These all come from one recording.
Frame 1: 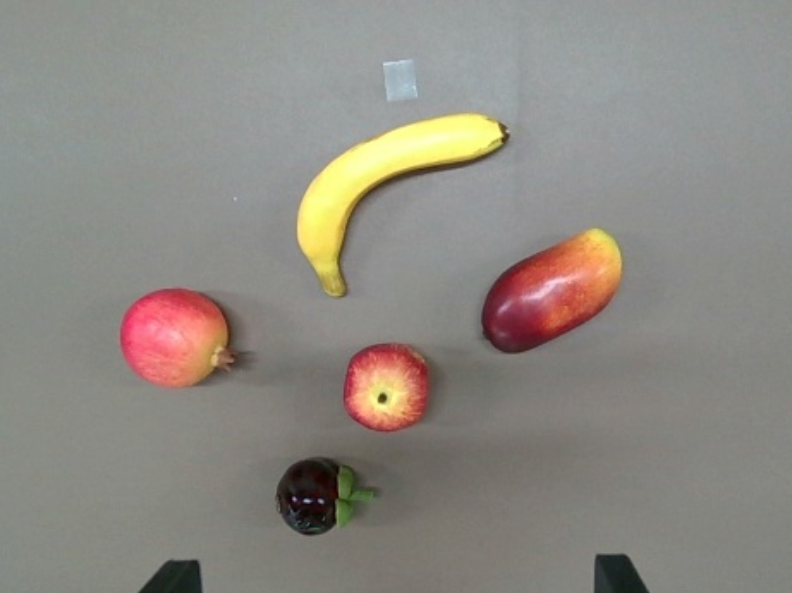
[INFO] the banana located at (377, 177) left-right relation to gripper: left
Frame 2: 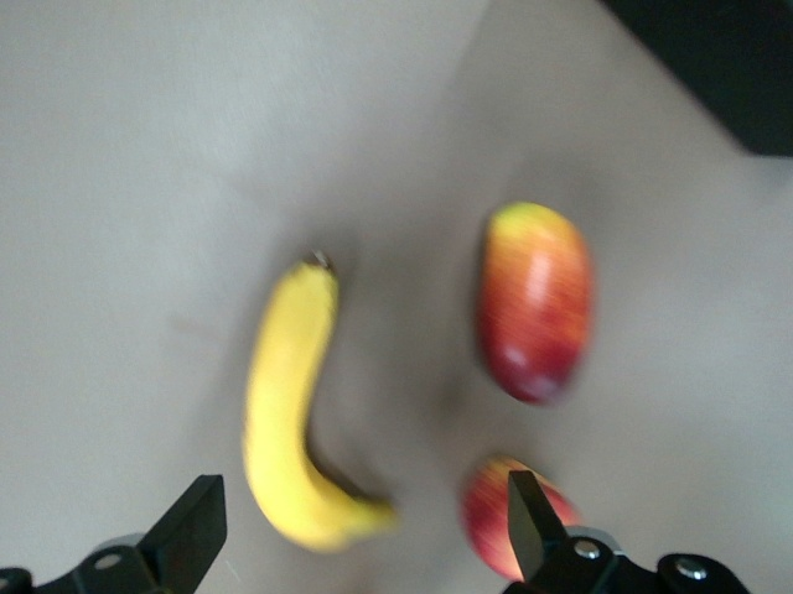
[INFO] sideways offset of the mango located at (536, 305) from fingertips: right: 8 cm
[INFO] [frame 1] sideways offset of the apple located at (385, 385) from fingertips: left: 3 cm
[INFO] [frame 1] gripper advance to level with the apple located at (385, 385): 34 cm
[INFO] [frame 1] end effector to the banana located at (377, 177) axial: 36 cm
